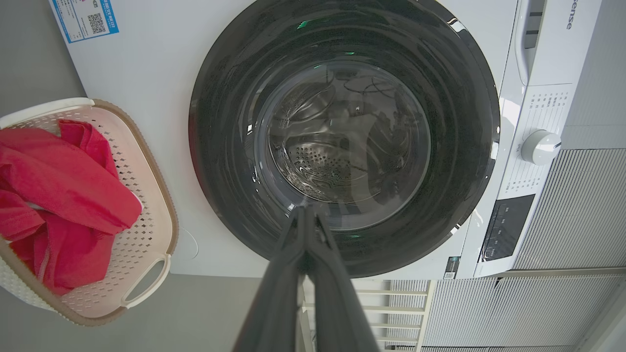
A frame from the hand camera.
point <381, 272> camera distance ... 39.5 cm
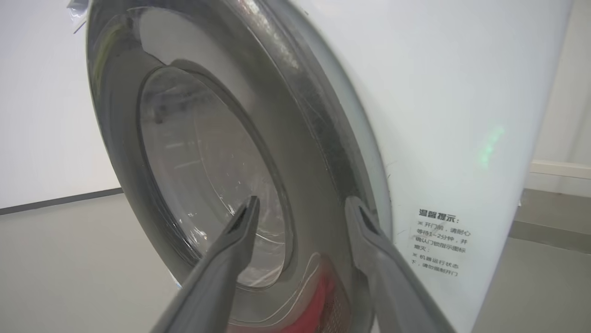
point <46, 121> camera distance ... 105.8 cm
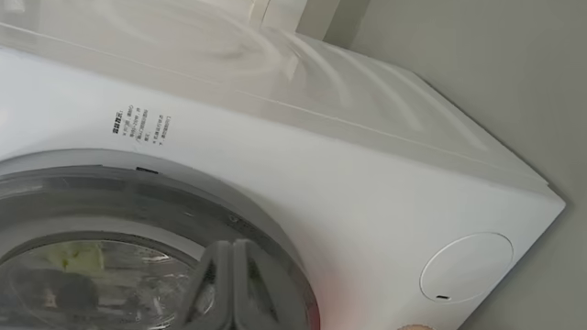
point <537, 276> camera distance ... 50.5 cm
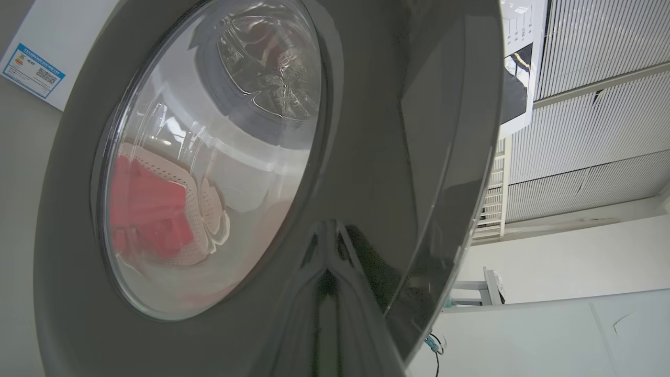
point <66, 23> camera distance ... 30.2 cm
